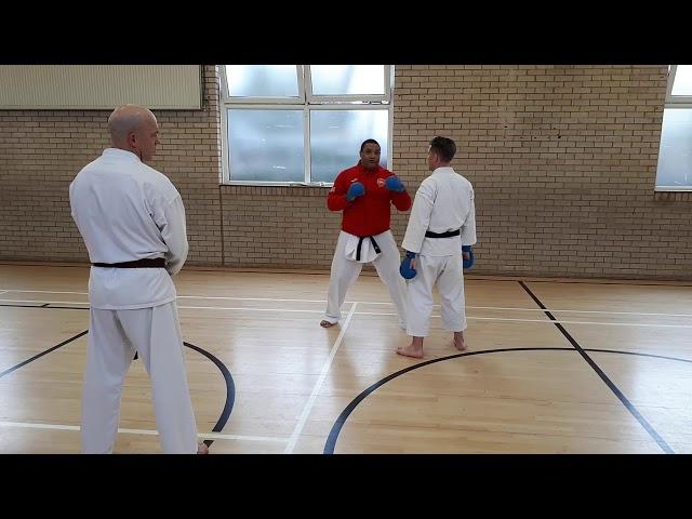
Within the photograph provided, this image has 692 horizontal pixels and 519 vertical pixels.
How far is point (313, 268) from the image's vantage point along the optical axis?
24.6ft

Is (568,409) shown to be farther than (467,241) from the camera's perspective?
No

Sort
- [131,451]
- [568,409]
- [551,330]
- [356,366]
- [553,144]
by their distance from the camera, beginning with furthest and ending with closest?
[553,144] > [551,330] > [356,366] > [568,409] > [131,451]

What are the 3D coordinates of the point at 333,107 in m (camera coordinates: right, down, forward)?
(-0.18, -2.19, 7.42)

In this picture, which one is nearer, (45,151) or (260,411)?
(260,411)

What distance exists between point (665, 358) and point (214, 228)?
5.84 metres

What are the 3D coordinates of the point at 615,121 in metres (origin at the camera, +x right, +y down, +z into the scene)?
(3.48, -1.78, 6.66)

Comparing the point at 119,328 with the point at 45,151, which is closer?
the point at 119,328

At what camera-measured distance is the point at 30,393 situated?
327 cm

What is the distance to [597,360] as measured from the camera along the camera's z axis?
12.7ft

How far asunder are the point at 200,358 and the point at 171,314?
182 centimetres

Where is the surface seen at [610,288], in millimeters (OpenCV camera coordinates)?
(3290, 357, 6414)

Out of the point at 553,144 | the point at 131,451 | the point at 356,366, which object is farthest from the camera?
the point at 553,144

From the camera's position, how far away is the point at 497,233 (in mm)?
7059

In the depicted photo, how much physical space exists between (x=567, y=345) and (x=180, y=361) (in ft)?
10.6

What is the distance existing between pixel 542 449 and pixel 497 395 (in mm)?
674

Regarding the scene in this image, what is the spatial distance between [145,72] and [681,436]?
292 inches

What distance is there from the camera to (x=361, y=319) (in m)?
4.97

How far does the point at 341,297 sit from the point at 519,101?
3.95 metres

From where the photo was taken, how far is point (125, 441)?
106 inches

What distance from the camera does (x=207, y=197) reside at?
756cm

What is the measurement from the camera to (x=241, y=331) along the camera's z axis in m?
4.57

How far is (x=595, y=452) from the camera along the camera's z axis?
2.54 meters
